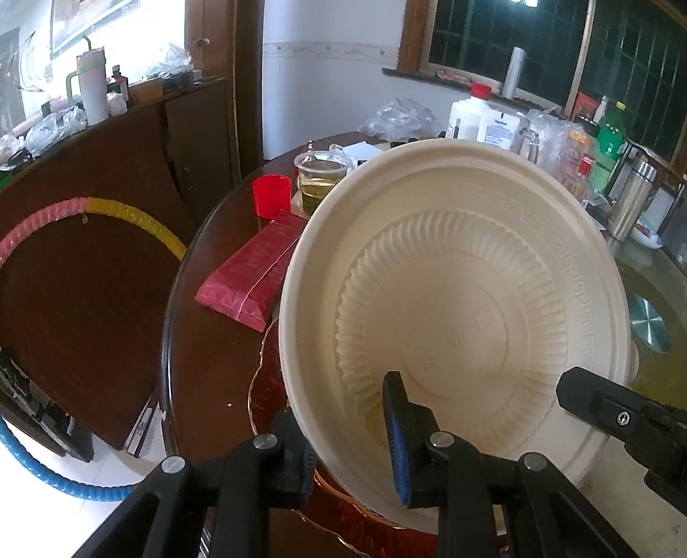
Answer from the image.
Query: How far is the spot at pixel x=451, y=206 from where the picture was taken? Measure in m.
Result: Close to 0.131 m.
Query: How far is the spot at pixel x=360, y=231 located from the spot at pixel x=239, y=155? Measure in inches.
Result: Best guess: 67.4 in.
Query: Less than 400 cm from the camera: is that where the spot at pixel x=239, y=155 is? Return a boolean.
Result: True
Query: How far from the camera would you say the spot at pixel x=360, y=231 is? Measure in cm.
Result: The spot at pixel x=360, y=231 sits about 12.0 cm away.
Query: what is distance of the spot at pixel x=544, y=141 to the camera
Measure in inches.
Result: I'd say 17.5 in.
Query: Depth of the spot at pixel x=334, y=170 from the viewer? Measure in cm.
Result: It's 38.9 cm away.
